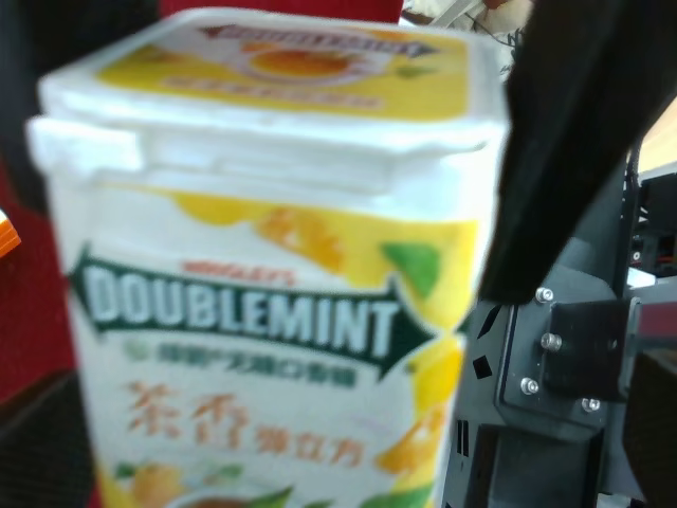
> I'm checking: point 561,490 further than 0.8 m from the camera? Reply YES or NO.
NO
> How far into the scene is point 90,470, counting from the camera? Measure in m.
0.117 m
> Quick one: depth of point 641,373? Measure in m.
0.115 m
